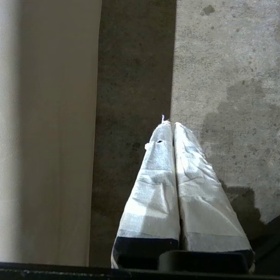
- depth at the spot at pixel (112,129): 566 mm
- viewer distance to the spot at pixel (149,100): 558 mm
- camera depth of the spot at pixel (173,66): 552 mm
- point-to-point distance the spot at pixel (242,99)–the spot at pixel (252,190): 203 mm
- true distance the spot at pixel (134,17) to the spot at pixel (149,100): 183 mm
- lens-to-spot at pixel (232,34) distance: 540 mm
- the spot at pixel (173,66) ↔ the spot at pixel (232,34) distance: 143 mm
